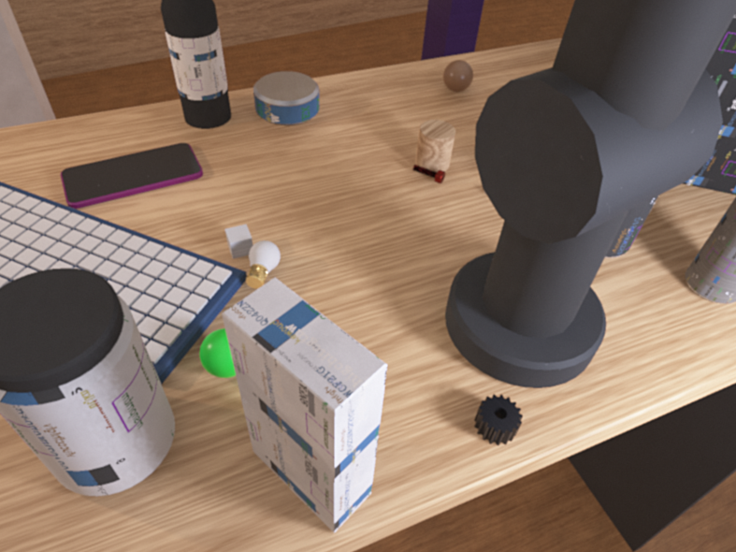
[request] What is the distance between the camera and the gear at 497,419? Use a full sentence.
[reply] In camera coordinates, the gear at 497,419 has a depth of 420 mm.
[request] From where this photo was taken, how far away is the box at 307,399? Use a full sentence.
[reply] The depth of the box at 307,399 is 274 mm.
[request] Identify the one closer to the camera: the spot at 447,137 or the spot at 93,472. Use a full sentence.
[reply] Of the spot at 447,137 and the spot at 93,472, the lower depth value goes to the spot at 93,472.
